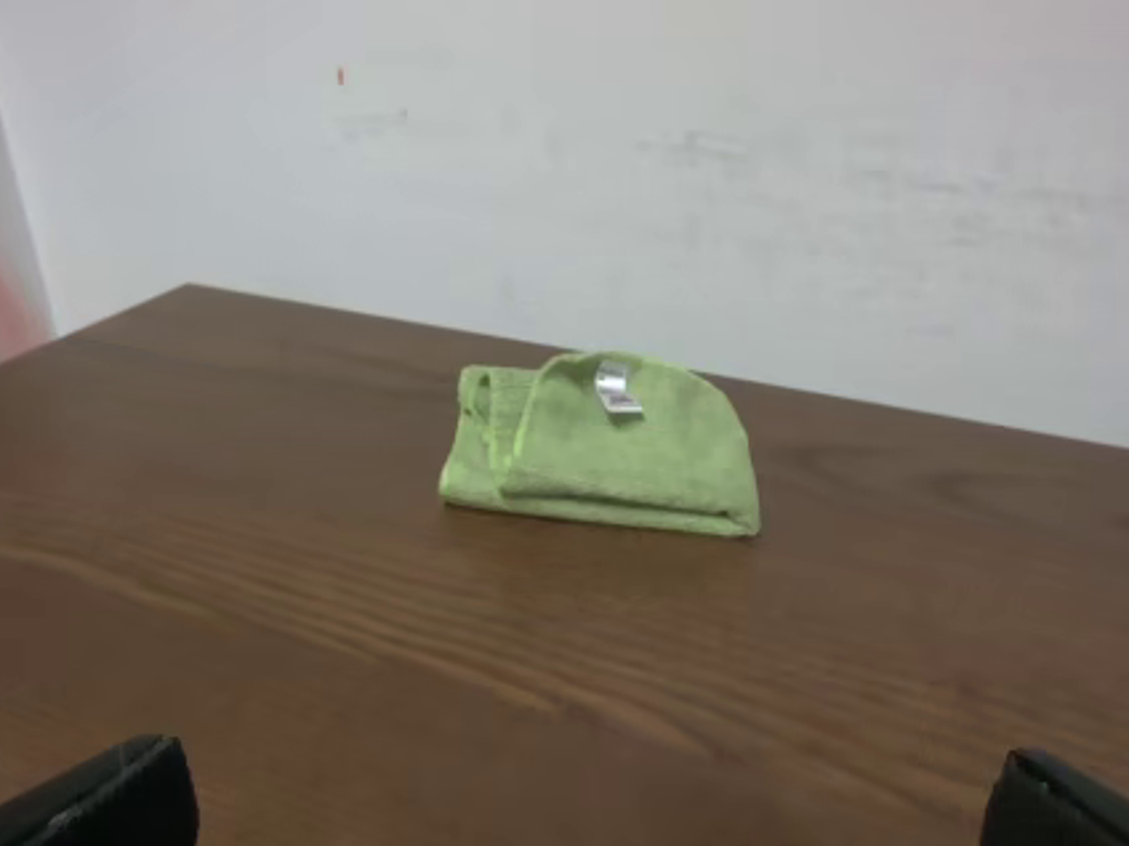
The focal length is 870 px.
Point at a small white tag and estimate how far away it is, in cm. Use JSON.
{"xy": [611, 373], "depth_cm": 49.9}
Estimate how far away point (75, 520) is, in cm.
43.3
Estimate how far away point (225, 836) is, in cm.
28.4
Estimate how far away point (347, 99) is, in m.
0.664
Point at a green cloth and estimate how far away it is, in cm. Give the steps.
Location: (557, 461)
Edge pixels: (459, 423), (746, 452)
Size in the image = √((746 - 459)² + (452 - 423)²) = 288 px
Real size ≈ 15.9 cm
Depth = focal length · real size / size in the image = 870 · 15.9 / 288 = 48.0 cm
